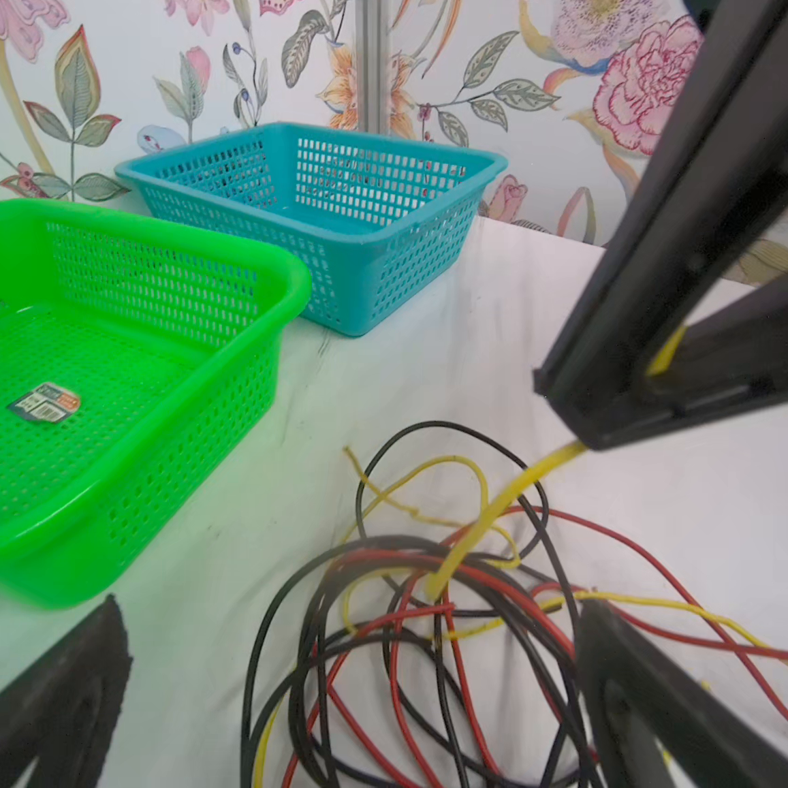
The left/right gap between the gripper fingers and the small printed tag at pixel [52, 403] measures 9.0 in left.
